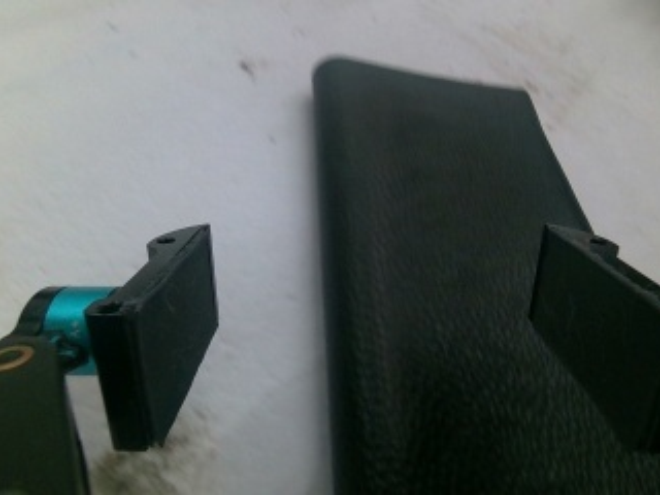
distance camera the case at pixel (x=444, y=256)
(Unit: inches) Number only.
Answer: 5.2
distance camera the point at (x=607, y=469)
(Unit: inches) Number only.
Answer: 3.7
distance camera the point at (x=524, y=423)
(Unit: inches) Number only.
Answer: 3.8
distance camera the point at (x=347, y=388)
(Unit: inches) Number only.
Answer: 4.3
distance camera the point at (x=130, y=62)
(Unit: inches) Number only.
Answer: 6.7
